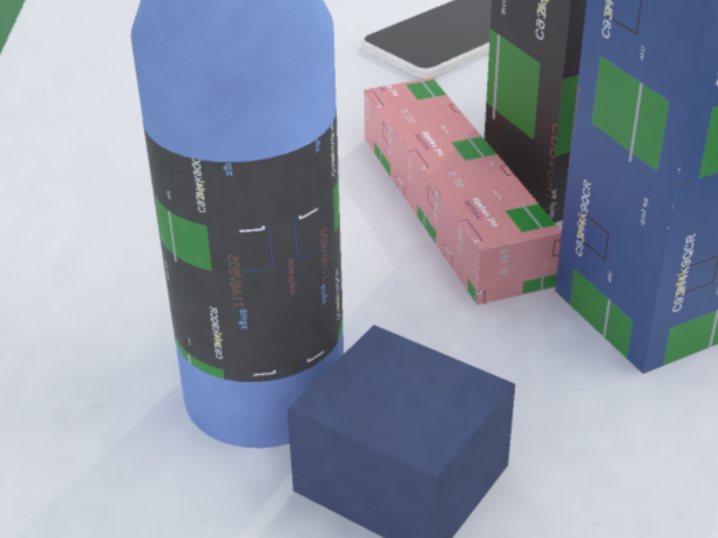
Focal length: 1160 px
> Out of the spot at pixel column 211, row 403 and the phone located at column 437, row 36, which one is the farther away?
The phone located at column 437, row 36 sits farther back.
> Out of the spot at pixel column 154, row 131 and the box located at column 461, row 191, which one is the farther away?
The box located at column 461, row 191 sits farther back.
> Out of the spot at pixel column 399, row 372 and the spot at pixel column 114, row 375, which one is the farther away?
The spot at pixel column 114, row 375 sits farther back.
